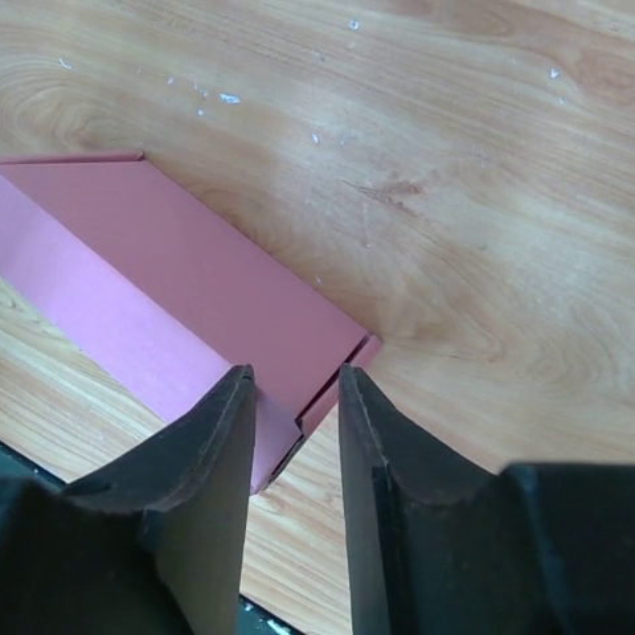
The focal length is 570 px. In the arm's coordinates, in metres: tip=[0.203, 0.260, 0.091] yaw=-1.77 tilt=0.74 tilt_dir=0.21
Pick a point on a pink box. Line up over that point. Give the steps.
Pink box: pixel (179, 304)
Spot straight below the gripper: (295, 365)
Offset right in the image: about -0.030 m
Offset up in the image: about 0.018 m
Image right, in the arm's axes = (cos(yaw), sin(yaw)) = (cos(-1.77), sin(-1.77)) = (-0.198, -0.980)
Image up, in the arm's axes = (-sin(yaw), cos(yaw)) = (0.980, -0.198)
Move = offset right * image right + offset up * image up = -0.030 * (-0.198, -0.980) + 0.018 * (0.980, -0.198) = (0.024, 0.026) m
Goal = tip + move = (0.203, 0.260) + (0.024, 0.026) = (0.227, 0.286) m
Distance to move = sqrt(0.024^2 + 0.026^2) = 0.035 m
Lined up to begin with (within 0.02 m)? 0.035 >= 0.02, so no
